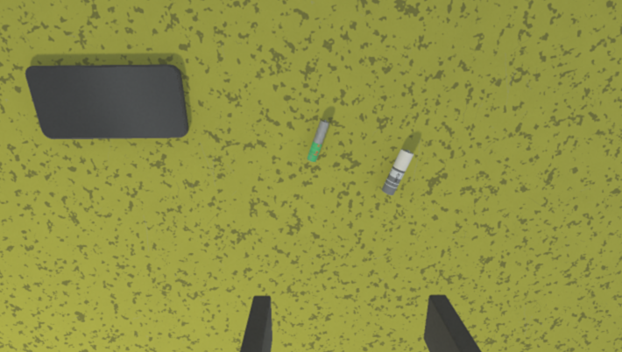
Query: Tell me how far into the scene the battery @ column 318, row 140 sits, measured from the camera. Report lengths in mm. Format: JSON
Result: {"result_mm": 348}
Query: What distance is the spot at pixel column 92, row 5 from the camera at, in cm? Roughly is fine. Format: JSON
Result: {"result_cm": 32}
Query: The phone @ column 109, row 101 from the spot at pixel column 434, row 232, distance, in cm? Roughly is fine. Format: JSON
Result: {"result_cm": 38}
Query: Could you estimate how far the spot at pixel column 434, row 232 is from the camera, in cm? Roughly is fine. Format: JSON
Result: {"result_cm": 40}
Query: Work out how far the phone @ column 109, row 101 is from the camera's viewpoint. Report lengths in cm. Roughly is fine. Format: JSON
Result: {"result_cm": 34}
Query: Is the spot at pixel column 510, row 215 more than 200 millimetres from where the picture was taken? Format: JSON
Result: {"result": true}
